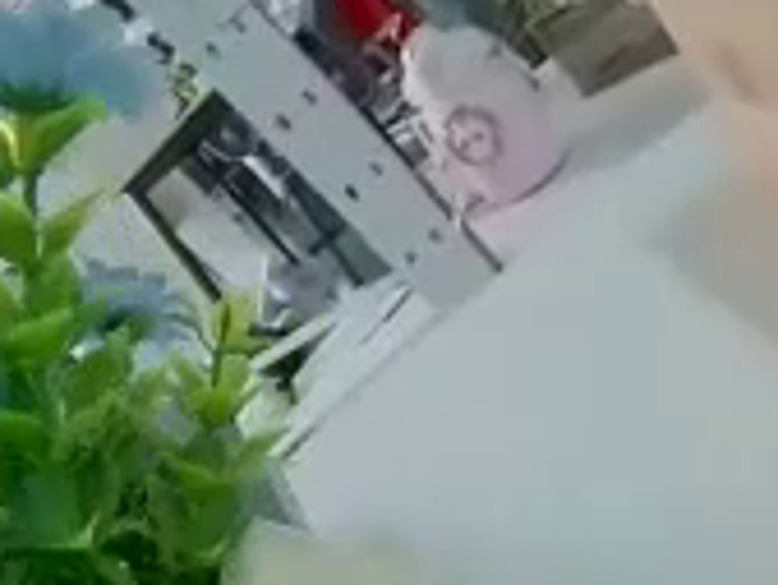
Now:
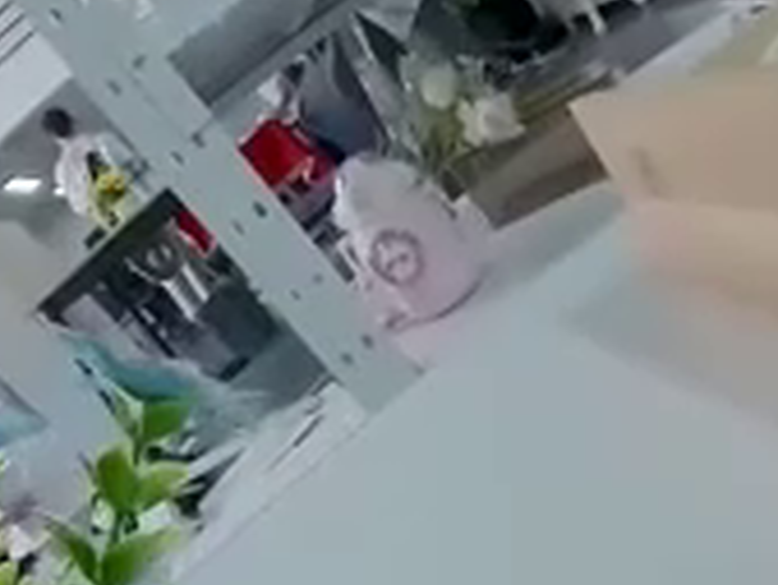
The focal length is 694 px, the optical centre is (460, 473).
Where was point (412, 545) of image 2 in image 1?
[462, 499]
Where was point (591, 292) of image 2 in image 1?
[676, 200]
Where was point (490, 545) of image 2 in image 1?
[540, 515]
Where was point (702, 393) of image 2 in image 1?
out of view
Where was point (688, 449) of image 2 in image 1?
[768, 428]
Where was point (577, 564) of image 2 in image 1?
[629, 557]
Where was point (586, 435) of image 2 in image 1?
[655, 390]
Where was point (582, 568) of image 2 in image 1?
[634, 564]
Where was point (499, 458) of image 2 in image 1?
[559, 404]
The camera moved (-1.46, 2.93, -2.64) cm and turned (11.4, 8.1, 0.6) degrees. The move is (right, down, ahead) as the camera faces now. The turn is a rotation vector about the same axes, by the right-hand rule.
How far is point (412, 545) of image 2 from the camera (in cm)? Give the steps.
Same point in image 1: (462, 499)
Lens distortion: small
Corrected for the turn = (462, 499) rotated by (-11.4, -8.1, -0.6) degrees = (363, 642)
Parallax in y = 642 - 545 = 97 px
Pixels from centre = 642 - 473 = 169 px
Depth = (focal length · move down - pixels from centre · move ahead) / parallax = (694 · 2.93 - 169 · (-2.64)) / 97 = (2033.42 - (-446.16)) / 97 = 2479.58 / 97 = 25.6 cm
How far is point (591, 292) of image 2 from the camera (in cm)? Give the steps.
Same point in image 1: (676, 200)
Lens distortion: too large to triangulate
Estimated depth ≈ 31.7 cm
